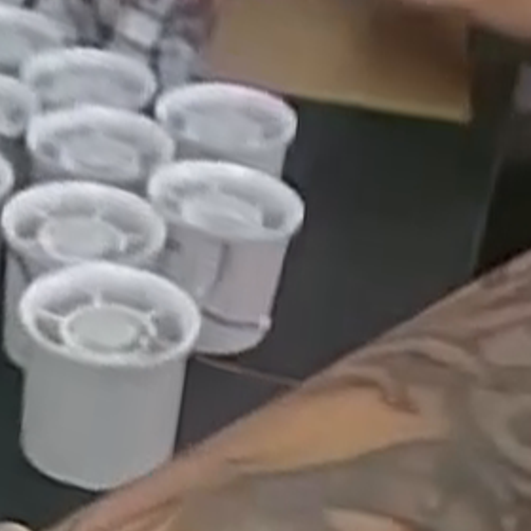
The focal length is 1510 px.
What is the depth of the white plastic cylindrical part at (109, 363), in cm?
49.8
